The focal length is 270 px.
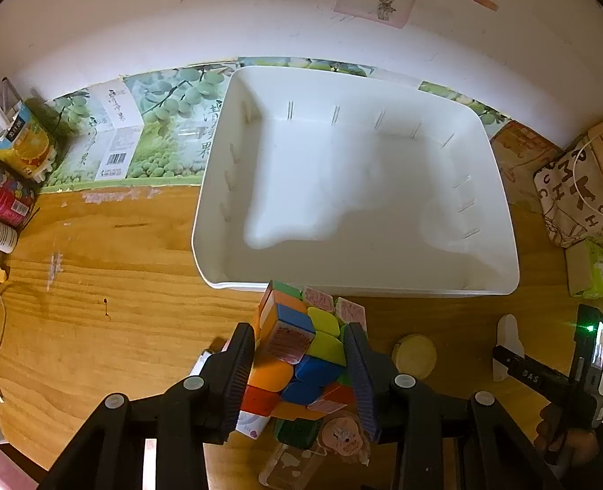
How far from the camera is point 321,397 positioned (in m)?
0.109

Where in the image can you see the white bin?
[340, 285]

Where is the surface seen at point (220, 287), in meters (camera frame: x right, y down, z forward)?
(-0.063, 0.032, 0.202)

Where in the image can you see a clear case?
[292,470]

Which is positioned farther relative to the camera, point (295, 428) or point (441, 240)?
point (441, 240)

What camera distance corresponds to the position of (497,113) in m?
0.272

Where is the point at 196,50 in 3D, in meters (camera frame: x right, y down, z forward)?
(-0.114, -0.216, 0.228)

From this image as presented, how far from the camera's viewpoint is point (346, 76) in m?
0.268

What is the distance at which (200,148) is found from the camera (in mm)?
322

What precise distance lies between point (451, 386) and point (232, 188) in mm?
349

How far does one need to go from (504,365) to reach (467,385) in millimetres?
53

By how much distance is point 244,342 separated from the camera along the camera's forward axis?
0.099 metres

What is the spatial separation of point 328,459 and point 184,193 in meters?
0.344

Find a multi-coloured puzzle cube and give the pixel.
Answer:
[296, 359]

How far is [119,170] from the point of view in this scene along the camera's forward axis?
1.000ft

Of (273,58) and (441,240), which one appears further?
(441,240)

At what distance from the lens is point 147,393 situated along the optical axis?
0.751 ft

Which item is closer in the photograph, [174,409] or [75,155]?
[174,409]

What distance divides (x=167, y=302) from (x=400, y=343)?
250 millimetres

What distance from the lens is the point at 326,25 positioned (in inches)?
8.18

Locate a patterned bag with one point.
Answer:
(576, 194)

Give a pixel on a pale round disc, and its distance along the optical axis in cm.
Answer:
(415, 357), 25.2 cm
